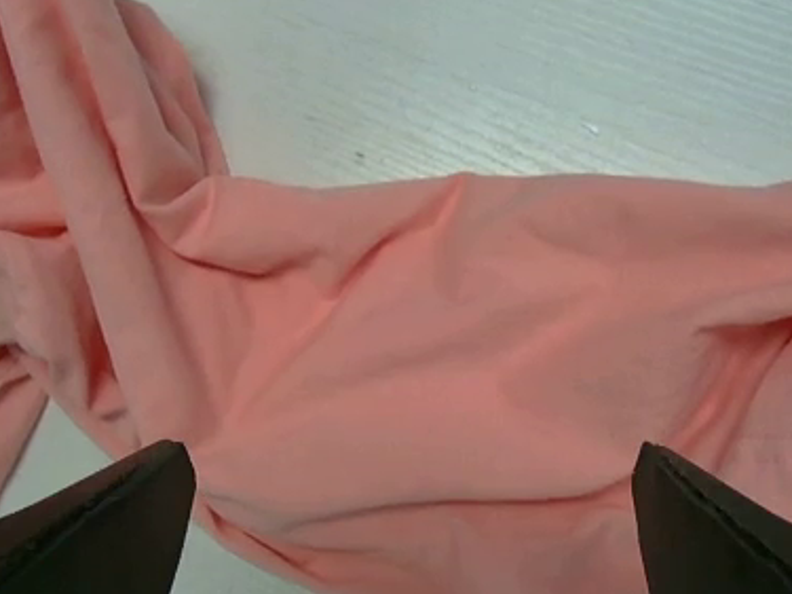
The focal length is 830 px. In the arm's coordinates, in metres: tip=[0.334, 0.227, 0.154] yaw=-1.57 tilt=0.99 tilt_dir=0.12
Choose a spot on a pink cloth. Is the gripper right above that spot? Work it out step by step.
Pink cloth: pixel (415, 377)
Spot straight below the gripper: (487, 460)
Offset right in the image ≈ -0.025 m
Offset up in the image ≈ 0.026 m
Image right, in the arm's axes = (cos(yaw), sin(yaw)) = (cos(-1.57), sin(-1.57)) = (0.001, -1.000)
Image up, in the arm's axes = (-sin(yaw), cos(yaw)) = (1.000, 0.001)
Move = offset right × image right + offset up × image up = -0.025 × (0.001, -1.000) + 0.026 × (1.000, 0.001) = (0.026, 0.025) m
Target = tip + move = (0.334, 0.227) + (0.026, 0.025) = (0.360, 0.252) m
Distance to move = √(0.026² + 0.025²) = 0.036 m
Lined up (within 0.02 m)? 0.036 ≥ 0.02, so no
